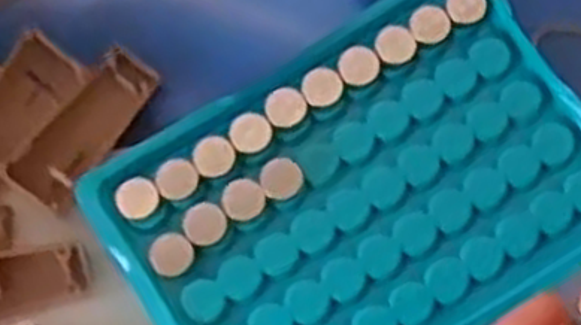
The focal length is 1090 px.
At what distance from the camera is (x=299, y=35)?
335 millimetres

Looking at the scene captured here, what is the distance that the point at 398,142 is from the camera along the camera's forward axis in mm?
305

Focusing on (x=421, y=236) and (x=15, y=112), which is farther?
(x=15, y=112)

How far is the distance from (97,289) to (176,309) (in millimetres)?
29

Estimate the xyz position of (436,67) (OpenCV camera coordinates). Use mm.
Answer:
(42, -27, 310)

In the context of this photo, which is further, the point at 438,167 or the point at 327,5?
the point at 327,5

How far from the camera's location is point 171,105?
33.2 centimetres

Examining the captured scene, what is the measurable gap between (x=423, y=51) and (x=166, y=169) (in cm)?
7.9

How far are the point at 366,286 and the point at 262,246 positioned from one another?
0.031 m

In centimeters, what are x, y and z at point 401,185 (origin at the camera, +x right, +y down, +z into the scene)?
(3.1, 0.6, 30.2)

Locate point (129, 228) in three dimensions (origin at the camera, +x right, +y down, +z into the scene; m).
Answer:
(-0.043, 0.018, 0.303)

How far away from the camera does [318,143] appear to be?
0.309 m

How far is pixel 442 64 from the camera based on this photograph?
12.19 inches

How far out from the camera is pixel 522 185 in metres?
0.298

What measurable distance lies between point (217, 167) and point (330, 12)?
0.215 feet

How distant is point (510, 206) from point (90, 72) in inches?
4.99

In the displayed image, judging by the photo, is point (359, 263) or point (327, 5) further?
point (327, 5)

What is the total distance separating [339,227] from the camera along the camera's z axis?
301 mm

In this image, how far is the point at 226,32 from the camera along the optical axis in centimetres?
33.7

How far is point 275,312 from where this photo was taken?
295mm

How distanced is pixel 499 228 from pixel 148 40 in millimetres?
120
